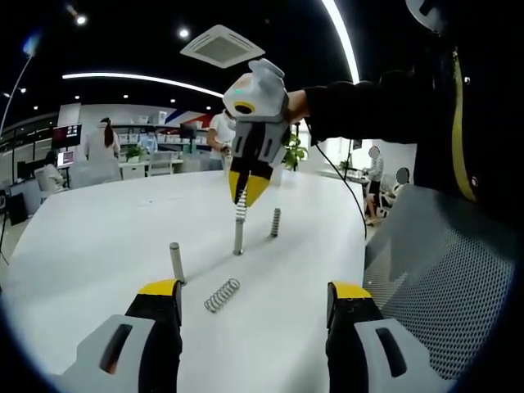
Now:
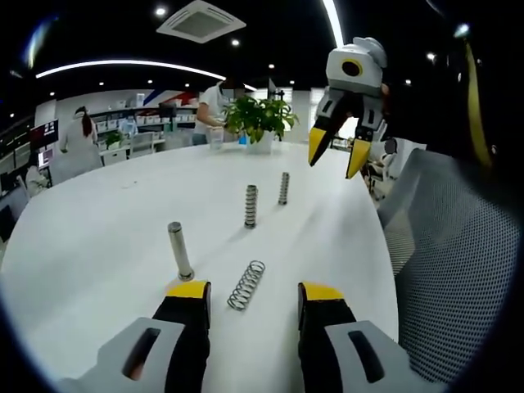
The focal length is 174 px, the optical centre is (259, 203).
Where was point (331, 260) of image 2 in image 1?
[299, 288]
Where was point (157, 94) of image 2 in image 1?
[179, 114]
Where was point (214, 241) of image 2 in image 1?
[207, 261]
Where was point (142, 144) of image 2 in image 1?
[160, 162]
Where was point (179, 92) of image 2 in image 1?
[201, 114]
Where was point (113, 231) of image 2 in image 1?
[127, 241]
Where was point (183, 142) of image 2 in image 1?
[201, 166]
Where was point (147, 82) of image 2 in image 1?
[170, 101]
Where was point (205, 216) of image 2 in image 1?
[204, 240]
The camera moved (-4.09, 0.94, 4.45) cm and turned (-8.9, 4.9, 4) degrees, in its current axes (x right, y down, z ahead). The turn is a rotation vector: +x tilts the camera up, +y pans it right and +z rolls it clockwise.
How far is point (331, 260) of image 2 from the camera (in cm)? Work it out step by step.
Match in image 1: (299, 288)
Lens distortion: too large to triangulate
Estimated depth ~ 17.9 cm
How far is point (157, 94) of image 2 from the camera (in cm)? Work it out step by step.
Match in image 1: (179, 114)
Lens distortion: too large to triangulate
Estimated depth ~ 410.6 cm
